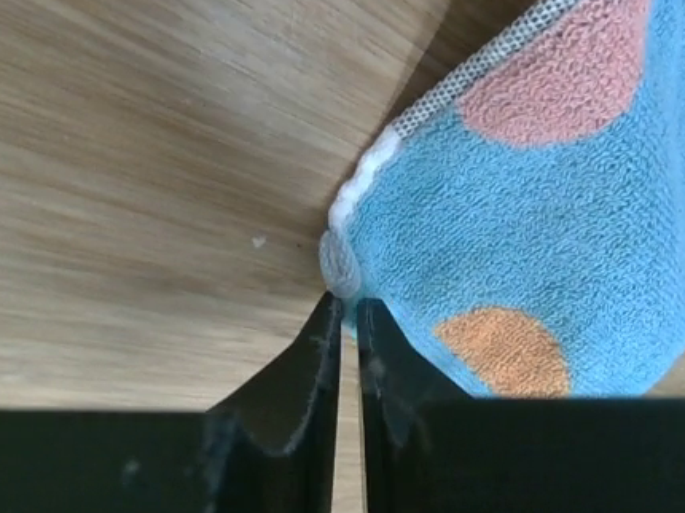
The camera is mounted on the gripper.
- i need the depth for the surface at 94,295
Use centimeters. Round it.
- 13 centimeters.
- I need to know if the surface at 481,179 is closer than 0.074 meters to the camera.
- Nope.
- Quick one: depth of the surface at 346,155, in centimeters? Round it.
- 13 centimeters.
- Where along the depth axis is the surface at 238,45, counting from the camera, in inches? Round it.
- 4 inches.
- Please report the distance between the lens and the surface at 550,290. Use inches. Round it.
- 6 inches.
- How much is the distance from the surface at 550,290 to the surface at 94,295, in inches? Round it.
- 4 inches.
